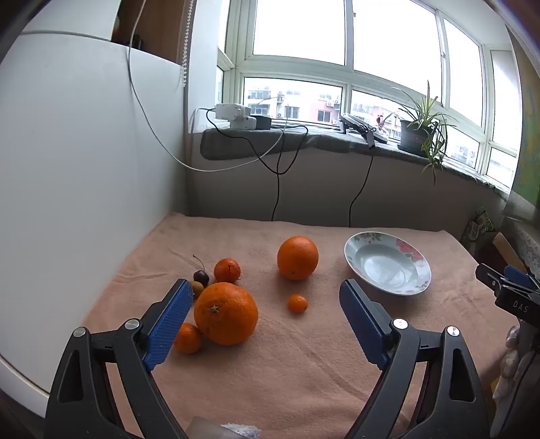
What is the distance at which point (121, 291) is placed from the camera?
0.256m

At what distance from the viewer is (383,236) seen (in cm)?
38.6

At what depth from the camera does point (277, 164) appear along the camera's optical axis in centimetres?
54.5

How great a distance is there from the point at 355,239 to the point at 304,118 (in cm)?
109.9

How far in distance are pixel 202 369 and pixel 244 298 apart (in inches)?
3.88

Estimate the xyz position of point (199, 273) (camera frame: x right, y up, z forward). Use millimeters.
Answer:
(-99, -74, 295)

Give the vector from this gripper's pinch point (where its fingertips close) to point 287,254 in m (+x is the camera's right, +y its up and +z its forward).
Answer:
(0.032, -0.008, 0.170)

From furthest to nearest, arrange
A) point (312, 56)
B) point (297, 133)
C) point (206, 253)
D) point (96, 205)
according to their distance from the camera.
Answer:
point (312, 56)
point (297, 133)
point (206, 253)
point (96, 205)

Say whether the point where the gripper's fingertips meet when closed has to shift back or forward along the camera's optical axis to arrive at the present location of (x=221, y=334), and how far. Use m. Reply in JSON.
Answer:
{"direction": "forward", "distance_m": 0.064}

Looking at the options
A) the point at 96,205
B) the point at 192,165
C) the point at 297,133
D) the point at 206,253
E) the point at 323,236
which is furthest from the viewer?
the point at 192,165

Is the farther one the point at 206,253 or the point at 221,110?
the point at 221,110

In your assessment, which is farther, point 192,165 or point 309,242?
point 192,165

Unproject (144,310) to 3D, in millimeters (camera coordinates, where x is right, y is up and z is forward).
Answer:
(-169, -120, 237)

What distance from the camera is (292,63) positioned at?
3.169 ft

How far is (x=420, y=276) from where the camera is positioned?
0.290 meters

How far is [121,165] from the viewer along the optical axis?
276 mm

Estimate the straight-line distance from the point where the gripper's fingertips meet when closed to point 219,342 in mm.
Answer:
127

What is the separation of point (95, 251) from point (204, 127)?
0.462 metres

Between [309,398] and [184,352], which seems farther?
[184,352]

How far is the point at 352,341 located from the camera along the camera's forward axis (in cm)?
21.6

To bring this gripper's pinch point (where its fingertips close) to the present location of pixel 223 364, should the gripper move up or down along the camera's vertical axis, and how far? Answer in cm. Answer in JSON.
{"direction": "down", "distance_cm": 11.9}

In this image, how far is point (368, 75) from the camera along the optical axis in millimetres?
963

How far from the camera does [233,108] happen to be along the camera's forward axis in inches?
20.11

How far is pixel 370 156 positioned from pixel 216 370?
1.993 ft

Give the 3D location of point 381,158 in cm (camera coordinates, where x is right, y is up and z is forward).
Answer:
(34.2, 19.4, 52.4)

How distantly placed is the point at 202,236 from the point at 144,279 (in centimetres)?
15.2

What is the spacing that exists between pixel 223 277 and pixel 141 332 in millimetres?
233
